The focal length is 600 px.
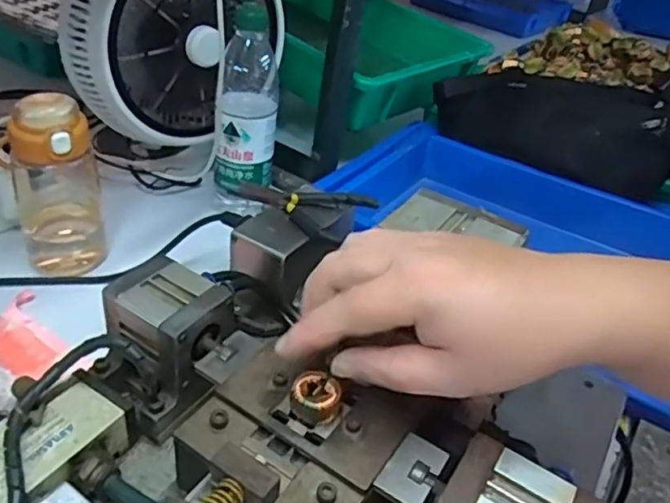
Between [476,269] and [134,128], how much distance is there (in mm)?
451

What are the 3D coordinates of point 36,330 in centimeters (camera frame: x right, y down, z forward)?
(-24.6, 6.4, 49.2)

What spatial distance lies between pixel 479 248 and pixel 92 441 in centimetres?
24.1

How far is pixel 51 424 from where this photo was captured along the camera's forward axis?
34.5 centimetres

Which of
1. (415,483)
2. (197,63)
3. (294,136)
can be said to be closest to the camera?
(415,483)

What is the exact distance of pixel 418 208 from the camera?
0.464 meters

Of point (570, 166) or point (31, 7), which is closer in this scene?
point (570, 166)

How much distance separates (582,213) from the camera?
2.248ft

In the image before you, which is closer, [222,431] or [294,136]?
[222,431]

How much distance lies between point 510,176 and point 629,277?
0.437 metres

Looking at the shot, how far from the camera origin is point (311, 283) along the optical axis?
0.322m

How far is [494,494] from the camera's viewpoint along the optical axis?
11.49 inches

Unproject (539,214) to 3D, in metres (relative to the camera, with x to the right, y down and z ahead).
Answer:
(0.240, -0.045, 0.714)

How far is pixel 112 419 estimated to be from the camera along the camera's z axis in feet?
1.167

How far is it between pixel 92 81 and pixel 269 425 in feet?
1.358

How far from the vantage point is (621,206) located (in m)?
0.662

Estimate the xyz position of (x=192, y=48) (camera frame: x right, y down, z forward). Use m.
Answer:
(-0.148, -0.210, 0.605)

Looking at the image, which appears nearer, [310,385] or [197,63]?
[310,385]

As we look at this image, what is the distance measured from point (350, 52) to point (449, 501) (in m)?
0.483

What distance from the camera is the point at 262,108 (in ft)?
2.103

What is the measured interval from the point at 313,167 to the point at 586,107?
1.086 ft

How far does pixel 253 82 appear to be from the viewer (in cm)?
60.9

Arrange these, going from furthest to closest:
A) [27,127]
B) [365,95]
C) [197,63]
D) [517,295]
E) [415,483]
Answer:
[365,95]
[197,63]
[27,127]
[415,483]
[517,295]
